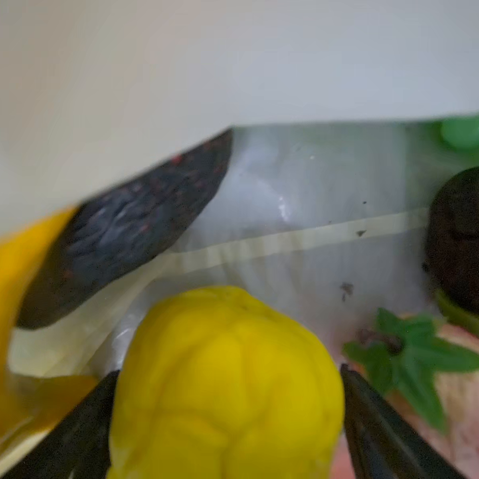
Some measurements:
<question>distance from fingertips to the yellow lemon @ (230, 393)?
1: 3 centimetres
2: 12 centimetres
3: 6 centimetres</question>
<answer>1</answer>
